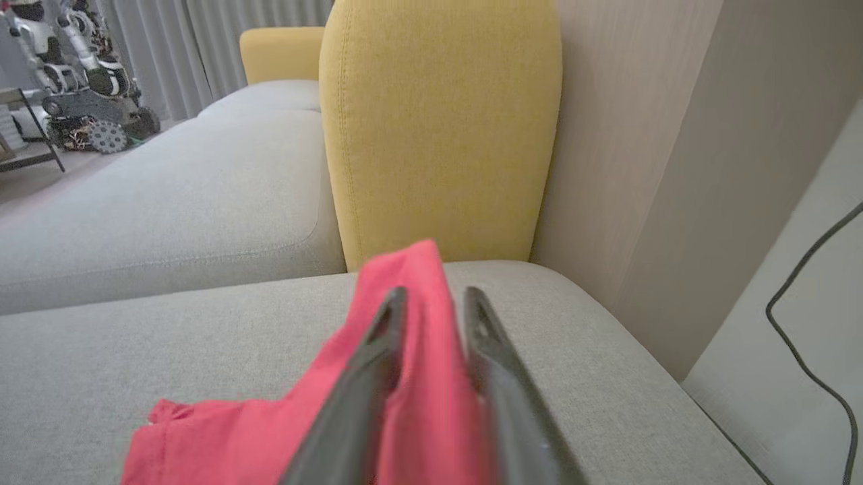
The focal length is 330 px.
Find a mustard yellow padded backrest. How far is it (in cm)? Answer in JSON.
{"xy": [441, 68], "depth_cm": 36.9}
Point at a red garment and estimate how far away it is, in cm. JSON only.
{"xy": [214, 442], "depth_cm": 16.0}
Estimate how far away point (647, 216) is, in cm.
34.6
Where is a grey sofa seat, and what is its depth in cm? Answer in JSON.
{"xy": [223, 342], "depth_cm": 27.9}
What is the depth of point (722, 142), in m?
0.32
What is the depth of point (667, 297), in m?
0.43
